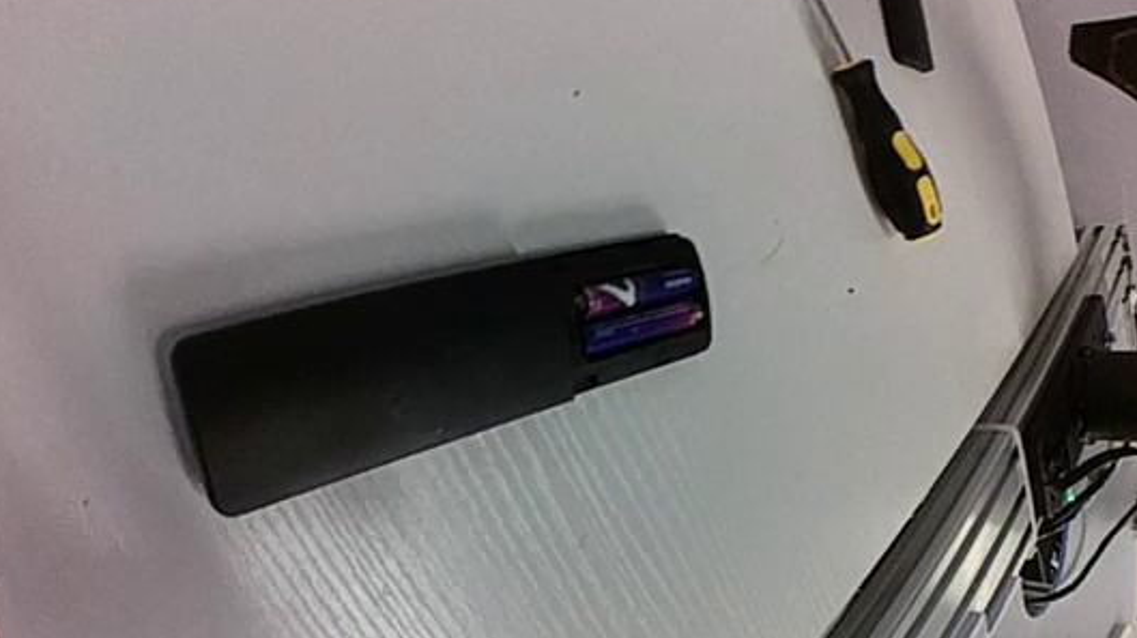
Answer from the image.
The width across the remote control works out to 3.8 centimeters.
The camera sees the remote control at a depth of 15.5 centimeters.
